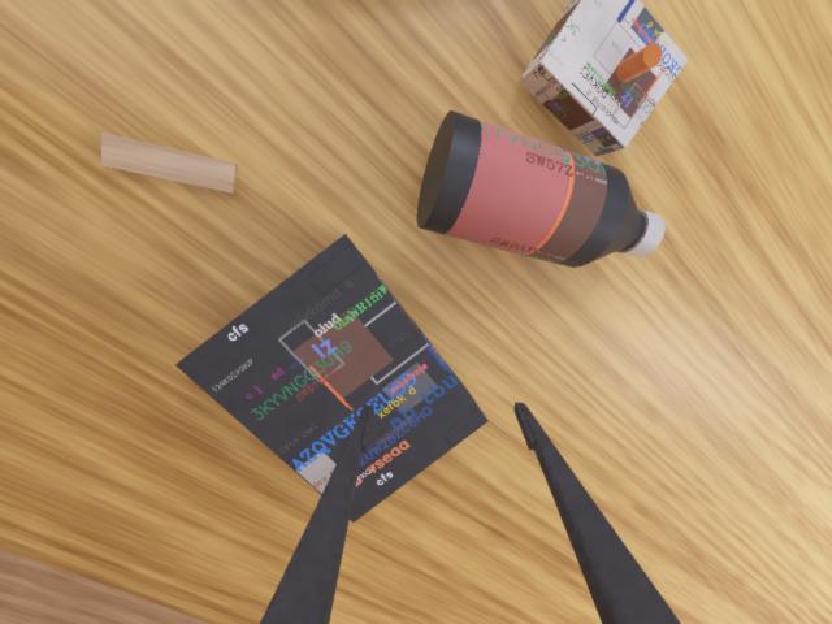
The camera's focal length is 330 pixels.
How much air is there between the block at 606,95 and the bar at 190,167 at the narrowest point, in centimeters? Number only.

19

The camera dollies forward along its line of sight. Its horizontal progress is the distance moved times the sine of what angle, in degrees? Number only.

18

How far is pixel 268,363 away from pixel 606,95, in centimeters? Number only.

26

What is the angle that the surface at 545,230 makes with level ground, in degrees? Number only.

33

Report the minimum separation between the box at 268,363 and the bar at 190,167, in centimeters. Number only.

6

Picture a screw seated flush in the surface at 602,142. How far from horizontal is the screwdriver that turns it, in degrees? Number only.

0

